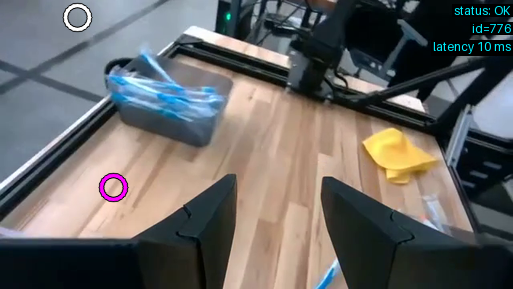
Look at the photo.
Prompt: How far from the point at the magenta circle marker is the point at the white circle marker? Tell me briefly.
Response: It comes to 9.3 feet.

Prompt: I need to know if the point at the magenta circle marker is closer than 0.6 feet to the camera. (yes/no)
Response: no

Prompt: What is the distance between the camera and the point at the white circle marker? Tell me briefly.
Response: Maybe 8.0 feet.

